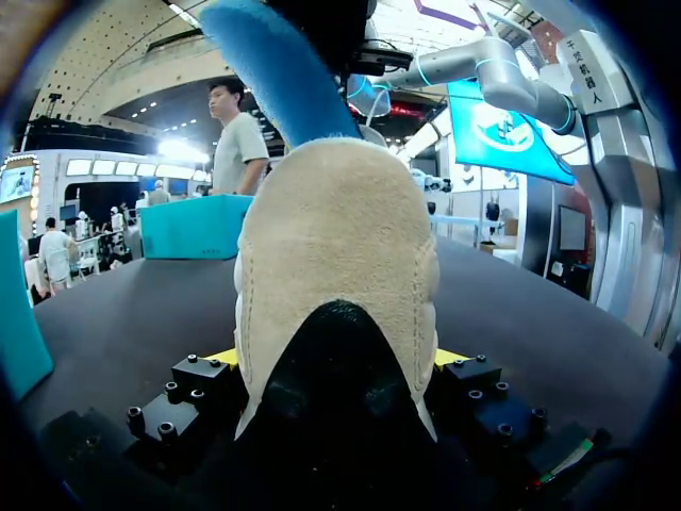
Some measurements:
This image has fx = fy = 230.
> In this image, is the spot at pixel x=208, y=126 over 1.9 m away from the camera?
Yes
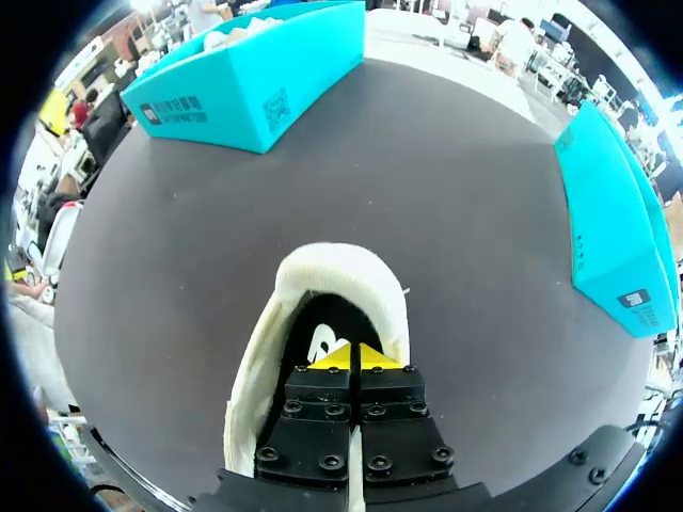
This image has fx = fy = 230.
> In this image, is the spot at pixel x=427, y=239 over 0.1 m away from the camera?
Yes
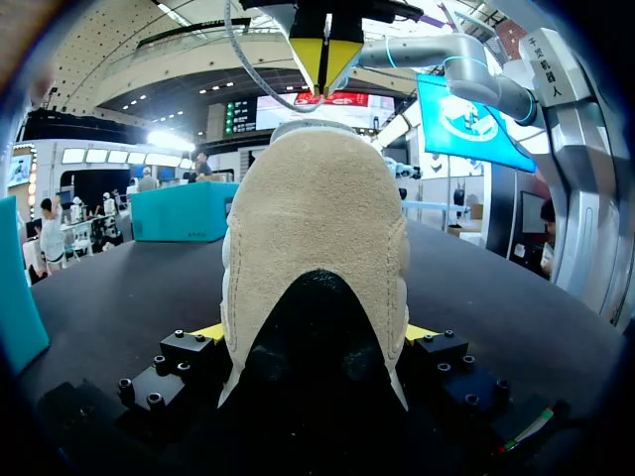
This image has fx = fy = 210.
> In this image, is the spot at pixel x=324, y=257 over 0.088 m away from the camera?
No
